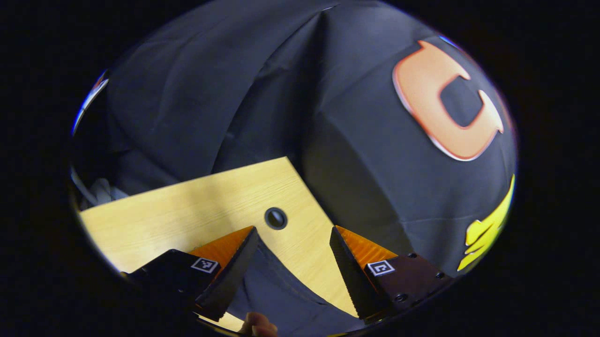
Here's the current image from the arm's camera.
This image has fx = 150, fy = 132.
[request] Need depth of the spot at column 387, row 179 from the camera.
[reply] In this image, the depth of the spot at column 387, row 179 is roughly 10.3 inches.
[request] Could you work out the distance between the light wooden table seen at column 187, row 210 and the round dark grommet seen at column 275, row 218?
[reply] distance from the light wooden table seen at column 187, row 210 to the round dark grommet seen at column 275, row 218 is roughly 8.9 inches
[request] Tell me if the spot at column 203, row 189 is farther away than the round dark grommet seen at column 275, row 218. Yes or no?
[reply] No.
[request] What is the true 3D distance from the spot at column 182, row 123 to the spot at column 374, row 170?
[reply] Measured in 3D, the distance from the spot at column 182, row 123 to the spot at column 374, row 170 is 27.3 inches.
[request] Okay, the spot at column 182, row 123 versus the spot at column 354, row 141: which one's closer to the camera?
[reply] Of the spot at column 182, row 123 and the spot at column 354, row 141, nearest the camera position is the spot at column 354, row 141.
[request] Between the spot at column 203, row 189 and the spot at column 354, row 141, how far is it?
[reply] The vector from the spot at column 354, row 141 to the spot at column 203, row 189 has a length of 14.1 inches.
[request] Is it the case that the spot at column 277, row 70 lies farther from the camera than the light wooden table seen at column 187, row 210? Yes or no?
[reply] Yes.
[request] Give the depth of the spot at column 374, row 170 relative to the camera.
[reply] The spot at column 374, row 170 lies at roughly 10.8 inches from the camera.
